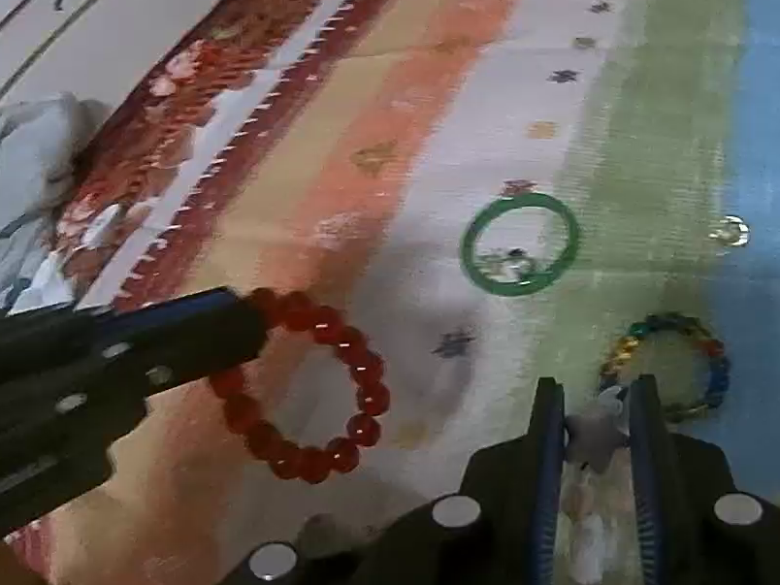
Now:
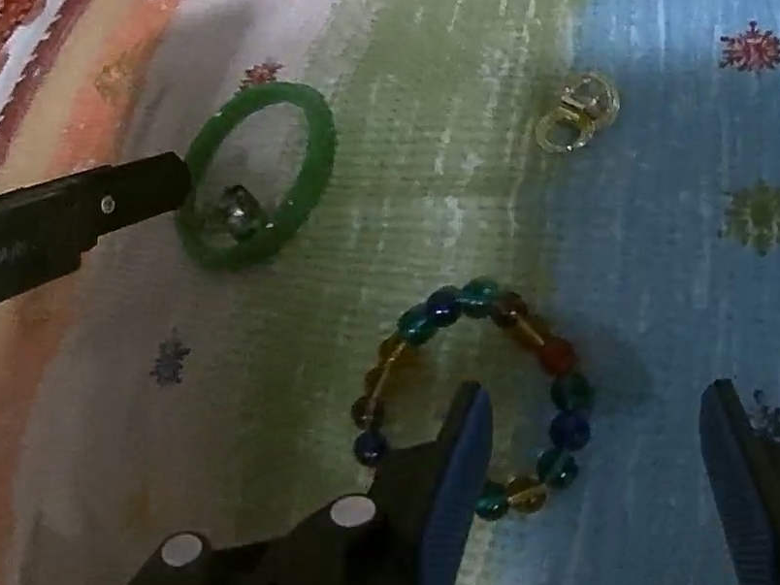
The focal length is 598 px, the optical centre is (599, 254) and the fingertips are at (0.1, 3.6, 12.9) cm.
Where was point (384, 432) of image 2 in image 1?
[617, 387]
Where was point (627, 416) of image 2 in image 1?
[747, 381]
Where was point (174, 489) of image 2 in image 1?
[453, 419]
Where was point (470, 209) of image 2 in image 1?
[668, 278]
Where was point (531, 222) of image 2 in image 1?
[701, 287]
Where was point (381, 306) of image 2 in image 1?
[617, 321]
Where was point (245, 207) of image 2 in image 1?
[526, 261]
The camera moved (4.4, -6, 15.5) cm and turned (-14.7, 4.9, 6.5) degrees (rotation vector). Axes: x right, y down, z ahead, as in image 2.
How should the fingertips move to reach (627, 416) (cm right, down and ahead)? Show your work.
In image 1: (747, 381)
Lens distortion: small
Corrected for the turn = (747, 381) rotated by (14.7, -4.9, -6.5) degrees = (696, 211)
Disparity in y = 211 − 416 = -205 px
Pixels from centre = 211 − 254 = -43 px
Depth = (focal length × move down − pixels from centre × move ahead) / disparity = (598 × (-6) − (-43) × 15.5) / (-205) = (-3588 − (-666.5)) / (-205) = -2921.5 / (-205) = 14.3 cm
Right of the camera ≈ 0.7 cm
Down from the camera ≈ 4.0 cm
From the fingertips = (right, down, depth) − fingertips = (0.7, 4.0, 14.3) − (0.1, 3.6, 12.9) = (0.6, 0.4, 1.4) cm
Is that point where the fingertips would close? maybe
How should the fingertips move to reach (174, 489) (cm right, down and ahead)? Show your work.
In image 1: (453, 419)
Lens distortion: too large to triangulate
Depth by eye ≈ 15.0 cm
Right of the camera ≈ -14.2 cm
Down from the camera ≈ 7.9 cm
From the fingertips = (right, down, depth) − fingertips = (-14.2, 7.9, 15.0) − (0.1, 3.6, 12.9) = (-14.3, 4.3, 2.1) cm
Is that point where the fingertips would close? no
